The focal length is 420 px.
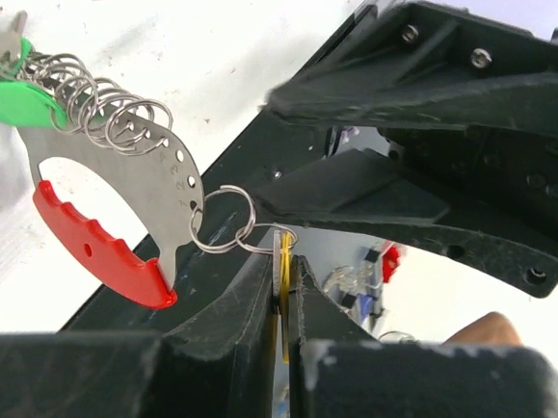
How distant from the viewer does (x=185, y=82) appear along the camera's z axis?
0.321 metres

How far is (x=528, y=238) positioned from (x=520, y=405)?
14.8 centimetres

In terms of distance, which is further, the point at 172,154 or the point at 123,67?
the point at 123,67

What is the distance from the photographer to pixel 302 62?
45.1 cm

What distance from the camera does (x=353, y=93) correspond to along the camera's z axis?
0.131 m

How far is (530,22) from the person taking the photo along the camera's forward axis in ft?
2.143

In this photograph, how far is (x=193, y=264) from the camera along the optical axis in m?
0.388

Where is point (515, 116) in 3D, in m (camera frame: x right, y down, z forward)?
(0.073, -0.029, 0.124)

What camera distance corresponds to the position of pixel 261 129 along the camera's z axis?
16.58 inches

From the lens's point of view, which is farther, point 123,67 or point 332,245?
point 332,245

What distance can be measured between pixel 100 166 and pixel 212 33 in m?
0.203

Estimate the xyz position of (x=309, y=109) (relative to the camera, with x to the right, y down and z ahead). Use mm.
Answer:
(9, -30, 126)

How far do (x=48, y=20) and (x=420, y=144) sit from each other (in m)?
0.203

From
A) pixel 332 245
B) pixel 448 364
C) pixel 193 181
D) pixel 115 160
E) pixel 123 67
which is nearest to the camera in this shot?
pixel 448 364

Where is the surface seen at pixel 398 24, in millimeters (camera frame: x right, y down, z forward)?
(45, -70, 156)

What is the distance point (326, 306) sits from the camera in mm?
93

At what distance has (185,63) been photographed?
315 mm

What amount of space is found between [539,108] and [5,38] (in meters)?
0.226

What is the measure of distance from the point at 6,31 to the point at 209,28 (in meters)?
0.153

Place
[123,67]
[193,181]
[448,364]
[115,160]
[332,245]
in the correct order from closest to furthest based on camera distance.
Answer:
1. [448,364]
2. [193,181]
3. [115,160]
4. [123,67]
5. [332,245]

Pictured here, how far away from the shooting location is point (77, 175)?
0.267m

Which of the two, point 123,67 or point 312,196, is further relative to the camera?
point 123,67

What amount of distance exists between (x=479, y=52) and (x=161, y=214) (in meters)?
0.126
